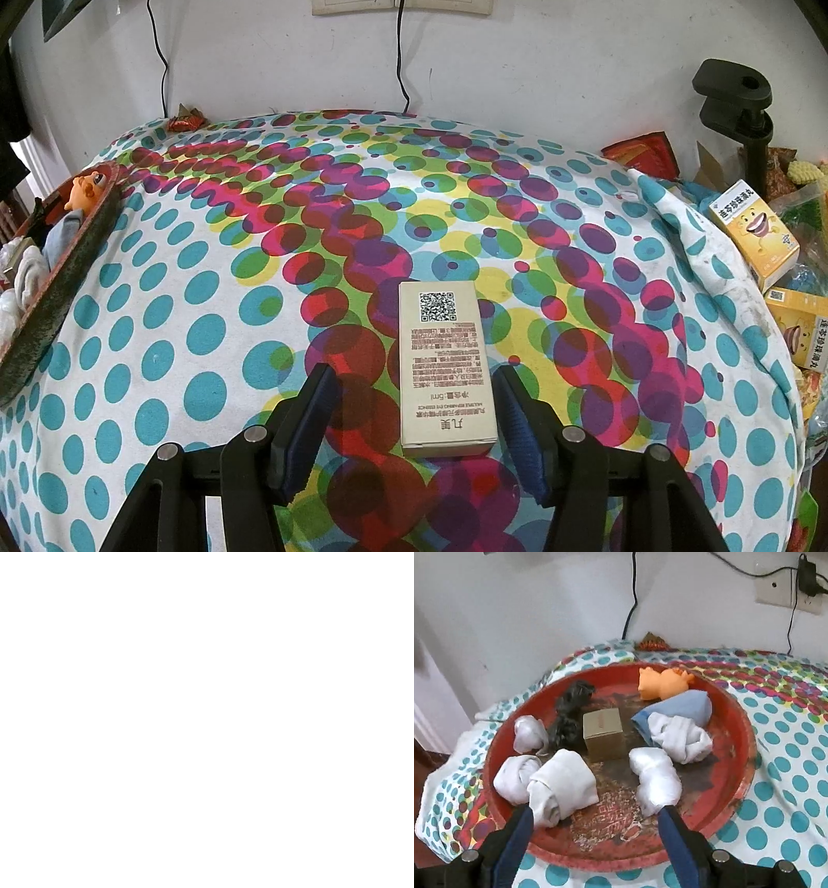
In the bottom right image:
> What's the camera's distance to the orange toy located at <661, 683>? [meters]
approximately 0.332 m
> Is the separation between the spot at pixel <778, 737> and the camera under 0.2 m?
no
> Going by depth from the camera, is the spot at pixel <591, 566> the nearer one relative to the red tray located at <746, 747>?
no
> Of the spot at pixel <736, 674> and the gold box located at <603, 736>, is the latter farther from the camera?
no
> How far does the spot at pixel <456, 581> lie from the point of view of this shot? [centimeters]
approximately 46.6 cm
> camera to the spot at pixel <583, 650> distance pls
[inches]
approximately 19.6 in
